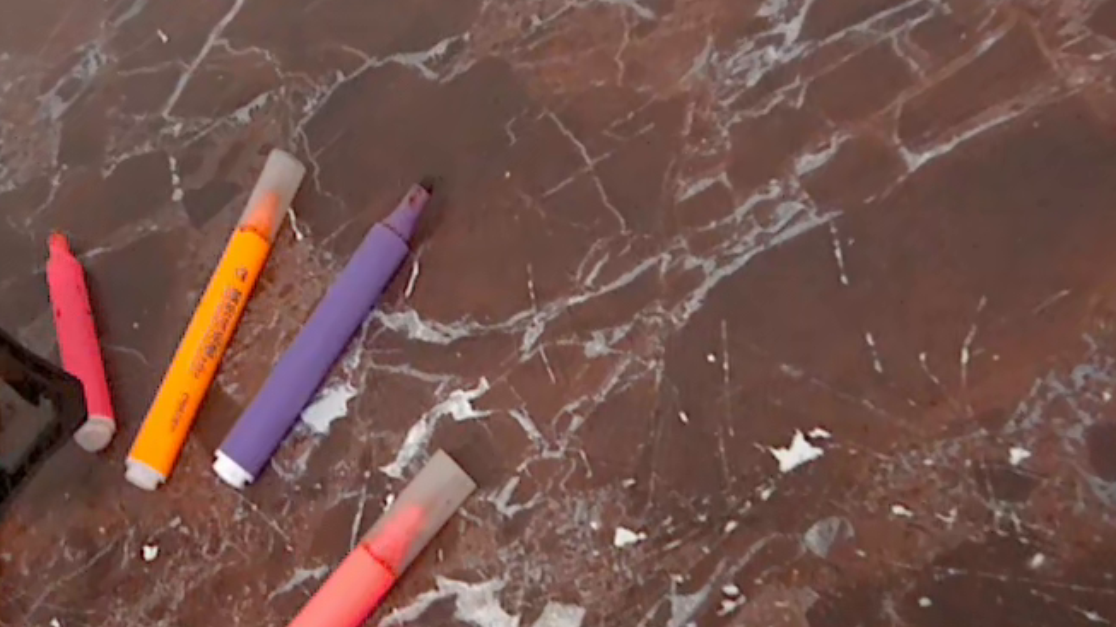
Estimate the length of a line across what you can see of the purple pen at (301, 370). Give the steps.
Real size ≈ 11.8 cm
Opposite edges: (225, 481), (427, 190)
Apparent size = sqrt((427 - 225)^2 + (481 - 190)^2) = 354 px
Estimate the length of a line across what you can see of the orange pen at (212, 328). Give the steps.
Real size ≈ 13.3 cm
Opposite edges: (138, 486), (292, 158)
Apparent size = sqrt((292 - 138)^2 + (486 - 158)^2) = 362 px
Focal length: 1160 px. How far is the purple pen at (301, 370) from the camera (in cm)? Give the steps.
Distance from the camera = focal length * real size / apparent size = 1160 * 11.8 / 354 = 38.7 cm
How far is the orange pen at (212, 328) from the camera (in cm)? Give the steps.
Distance from the camera = focal length * real size / apparent size = 1160 * 13.3 / 362 = 42.6 cm
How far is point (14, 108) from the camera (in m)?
0.616
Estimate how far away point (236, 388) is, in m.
0.422
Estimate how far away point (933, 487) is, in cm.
28.4
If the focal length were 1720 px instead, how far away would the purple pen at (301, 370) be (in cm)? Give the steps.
Distance from the camera = focal length * real size / apparent size = 1720 * 11.8 / 354 = 57.3 cm
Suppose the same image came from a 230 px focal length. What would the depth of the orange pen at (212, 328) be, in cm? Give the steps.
Distance from the camera = focal length * real size / apparent size = 230 * 13.3 / 362 = 8.5 cm
